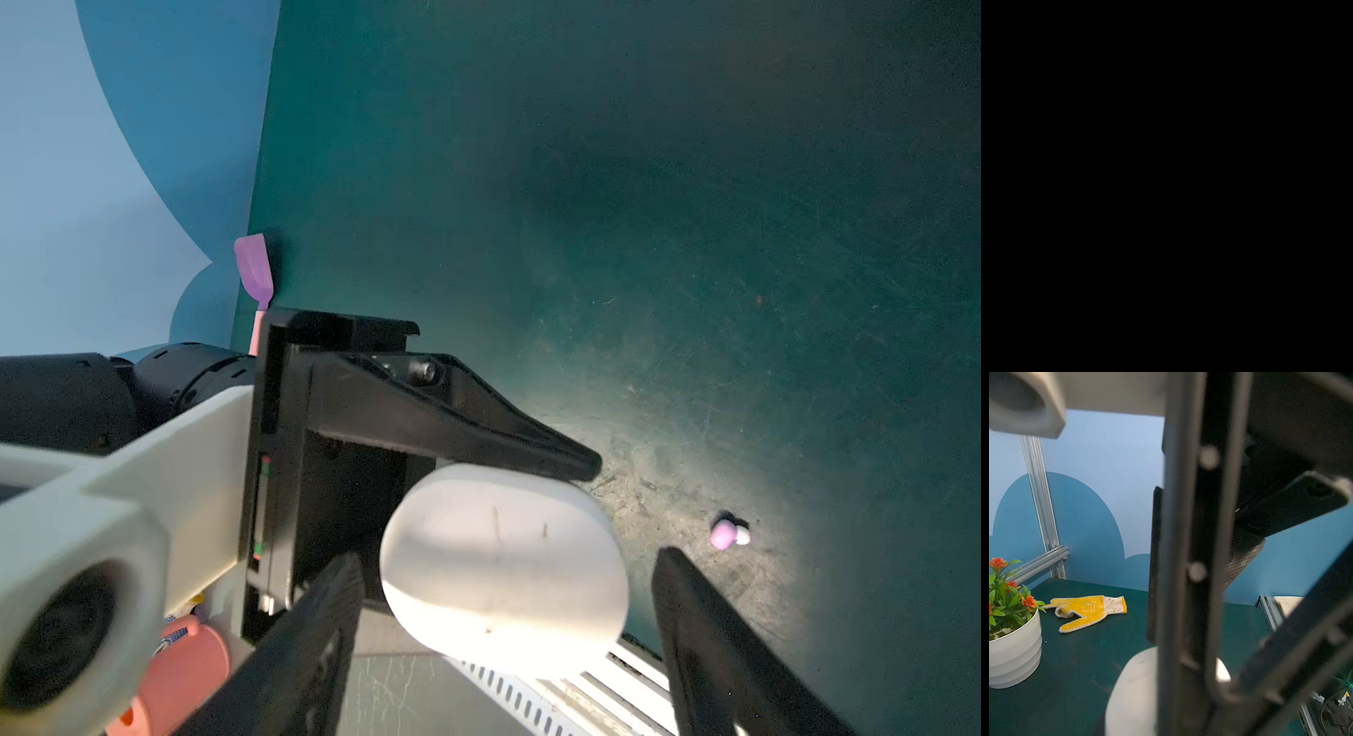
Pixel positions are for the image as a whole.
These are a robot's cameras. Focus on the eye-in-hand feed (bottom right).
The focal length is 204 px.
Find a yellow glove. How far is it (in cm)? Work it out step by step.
Pixel: (1090, 609)
Opposite edges: (1056, 615), (1127, 611)
Apparent span = sqrt((1127 - 1056)^2 + (615 - 611)^2) = 71 px
Real span ≈ 18.1 cm
Distance = focal length * real span / apparent span = 204 * 18.1 / 71 = 52.0 cm
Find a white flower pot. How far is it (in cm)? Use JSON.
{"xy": [999, 649], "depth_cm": 31.6}
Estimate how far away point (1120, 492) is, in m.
0.609
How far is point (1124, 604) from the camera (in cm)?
58.4
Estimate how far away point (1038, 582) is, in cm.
68.4
